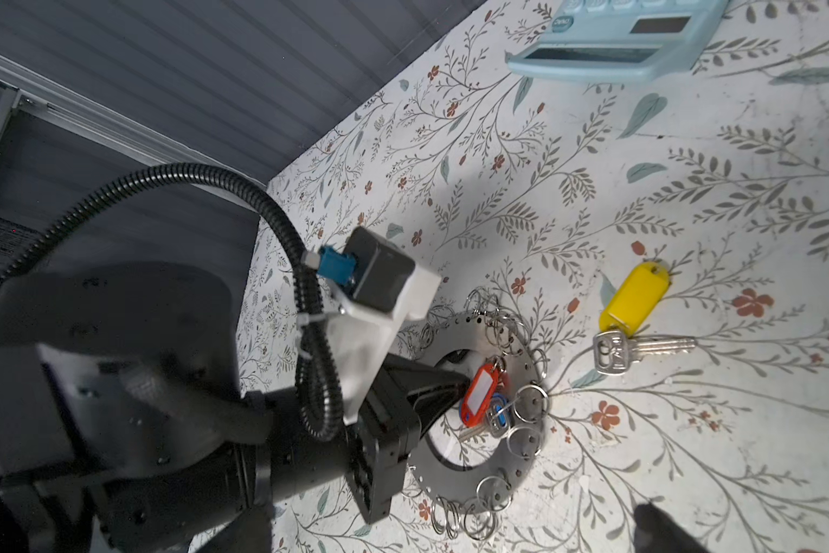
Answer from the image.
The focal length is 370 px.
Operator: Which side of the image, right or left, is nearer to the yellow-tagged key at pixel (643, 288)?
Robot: right
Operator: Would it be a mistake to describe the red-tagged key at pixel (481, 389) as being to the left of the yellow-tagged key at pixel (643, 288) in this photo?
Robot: no
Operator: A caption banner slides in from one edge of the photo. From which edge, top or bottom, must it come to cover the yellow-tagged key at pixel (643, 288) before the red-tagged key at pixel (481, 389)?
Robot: top
